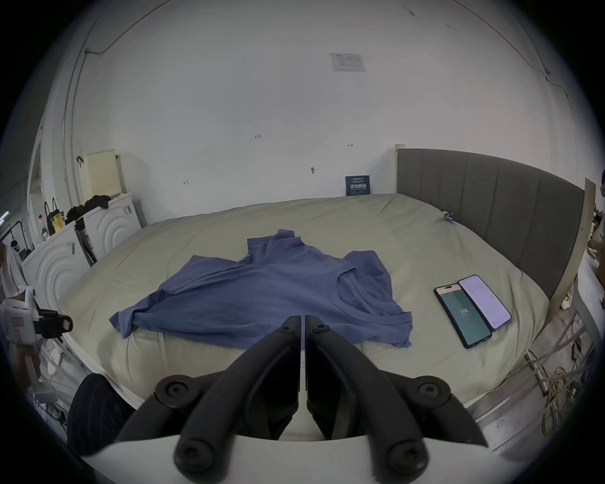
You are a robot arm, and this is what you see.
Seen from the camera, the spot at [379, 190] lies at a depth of 119.4 cm.
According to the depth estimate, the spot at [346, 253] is 49.6 cm from the camera.
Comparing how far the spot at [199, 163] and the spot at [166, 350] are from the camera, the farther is the spot at [199, 163].
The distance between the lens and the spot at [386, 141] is 103.3 cm.
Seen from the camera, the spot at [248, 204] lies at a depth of 125.1 cm.
